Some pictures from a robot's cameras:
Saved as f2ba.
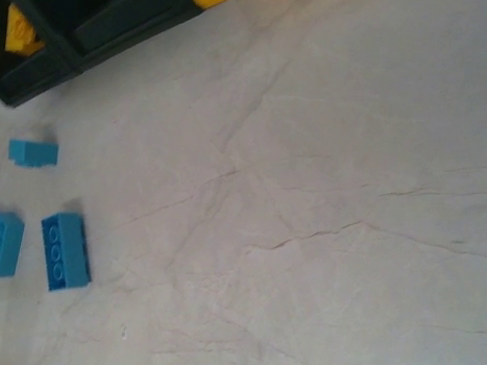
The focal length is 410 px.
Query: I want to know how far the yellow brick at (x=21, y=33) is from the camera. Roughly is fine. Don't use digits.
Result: three hundred forty-one millimetres
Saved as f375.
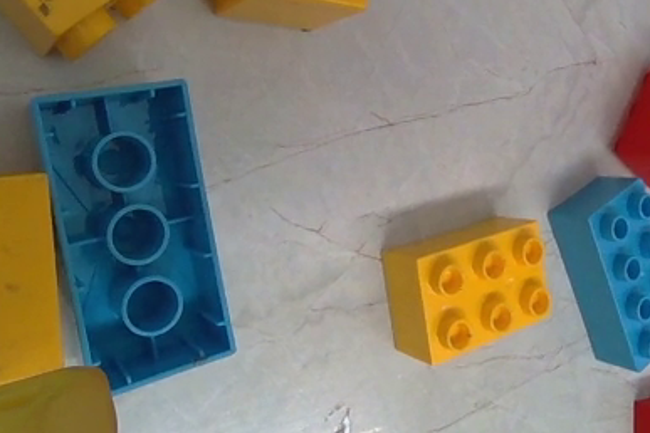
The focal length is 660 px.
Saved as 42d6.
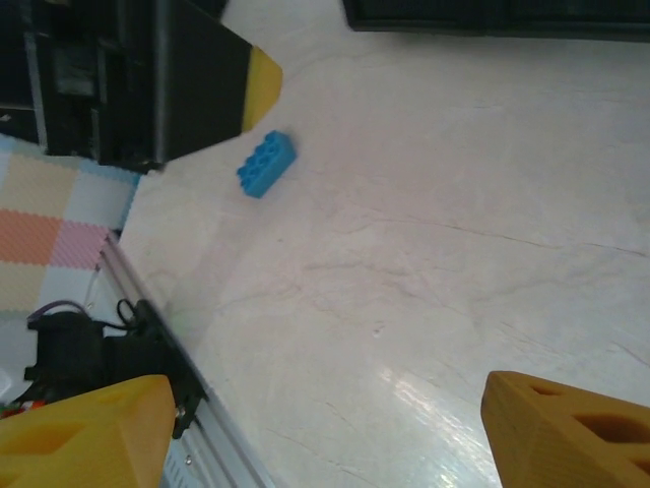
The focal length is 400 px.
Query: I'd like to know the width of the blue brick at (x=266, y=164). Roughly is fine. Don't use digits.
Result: thirty-six millimetres
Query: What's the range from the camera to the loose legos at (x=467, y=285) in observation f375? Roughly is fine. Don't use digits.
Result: one hundred ninety-three millimetres
